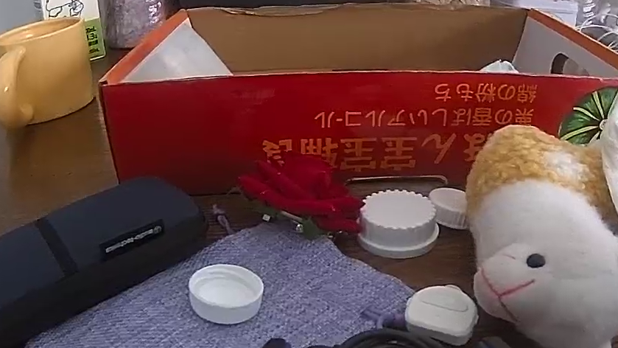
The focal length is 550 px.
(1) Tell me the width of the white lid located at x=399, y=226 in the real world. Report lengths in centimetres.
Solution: Approx. 3.5 cm.
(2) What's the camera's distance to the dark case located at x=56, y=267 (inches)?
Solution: Approx. 7.6 in.
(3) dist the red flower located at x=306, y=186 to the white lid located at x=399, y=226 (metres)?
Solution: Approx. 0.047 m.
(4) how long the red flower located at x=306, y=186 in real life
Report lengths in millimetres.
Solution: Approx. 53 mm.
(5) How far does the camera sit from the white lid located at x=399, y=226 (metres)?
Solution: Approx. 0.255 m.
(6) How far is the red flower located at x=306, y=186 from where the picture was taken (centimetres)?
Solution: Approx. 25.2 cm.
